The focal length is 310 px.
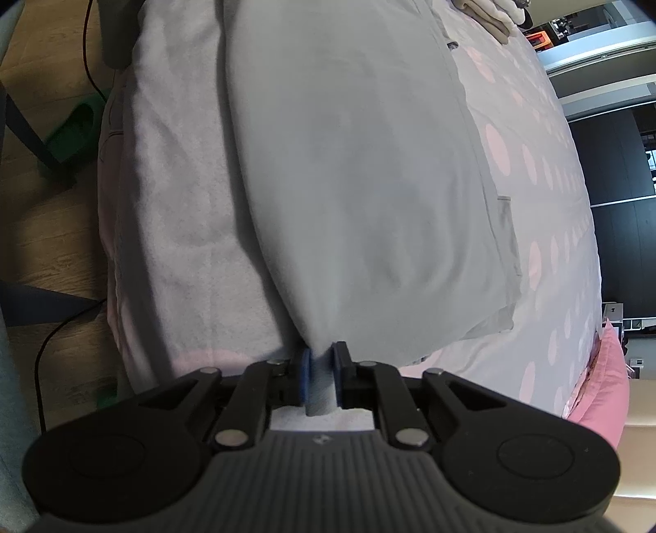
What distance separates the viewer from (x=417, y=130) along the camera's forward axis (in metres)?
0.206

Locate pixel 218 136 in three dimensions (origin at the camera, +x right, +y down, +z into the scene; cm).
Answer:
(-4.5, -6.0, 11.7)

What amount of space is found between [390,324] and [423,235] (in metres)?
0.064

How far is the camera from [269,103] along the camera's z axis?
131 mm

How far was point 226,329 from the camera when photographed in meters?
0.119

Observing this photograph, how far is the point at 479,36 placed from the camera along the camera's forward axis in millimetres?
426

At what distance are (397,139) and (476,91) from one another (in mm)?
291

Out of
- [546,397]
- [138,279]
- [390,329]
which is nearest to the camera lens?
[138,279]

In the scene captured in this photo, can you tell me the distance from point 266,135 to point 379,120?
0.089m

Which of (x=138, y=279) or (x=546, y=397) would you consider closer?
(x=138, y=279)

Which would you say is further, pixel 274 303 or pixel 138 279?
pixel 274 303

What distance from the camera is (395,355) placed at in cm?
16.8

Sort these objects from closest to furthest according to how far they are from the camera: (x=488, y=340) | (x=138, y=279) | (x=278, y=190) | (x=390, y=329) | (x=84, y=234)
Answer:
(x=138, y=279) → (x=278, y=190) → (x=390, y=329) → (x=488, y=340) → (x=84, y=234)

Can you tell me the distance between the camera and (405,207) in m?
0.184

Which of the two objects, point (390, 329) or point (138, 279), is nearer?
point (138, 279)

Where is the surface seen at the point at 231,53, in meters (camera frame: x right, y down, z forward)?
(-0.045, -0.108, 0.116)

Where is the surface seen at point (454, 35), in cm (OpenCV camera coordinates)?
(21.0, -38.7, 34.5)

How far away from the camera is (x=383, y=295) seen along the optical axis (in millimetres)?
170

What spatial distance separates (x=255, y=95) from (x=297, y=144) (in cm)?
3.3

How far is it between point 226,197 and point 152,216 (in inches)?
1.26

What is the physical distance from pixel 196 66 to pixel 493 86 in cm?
50.9

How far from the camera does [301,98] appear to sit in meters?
0.147

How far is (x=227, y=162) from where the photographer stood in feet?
0.392
